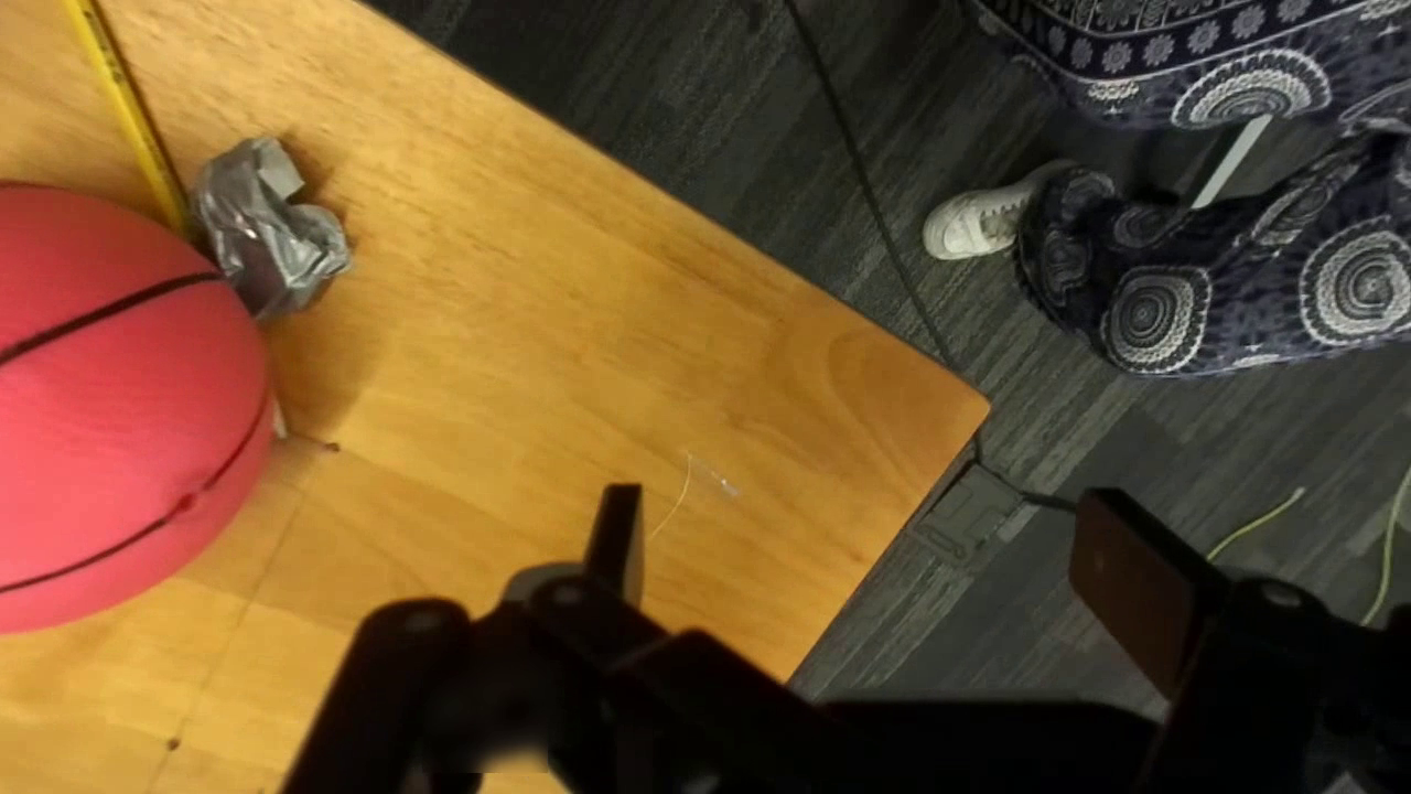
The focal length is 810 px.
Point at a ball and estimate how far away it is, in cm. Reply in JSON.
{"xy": [121, 414], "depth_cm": 18.8}
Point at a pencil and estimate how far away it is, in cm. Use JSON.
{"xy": [124, 102], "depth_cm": 24.3}
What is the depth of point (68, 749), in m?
0.33
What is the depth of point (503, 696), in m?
0.11
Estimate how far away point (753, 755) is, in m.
0.08
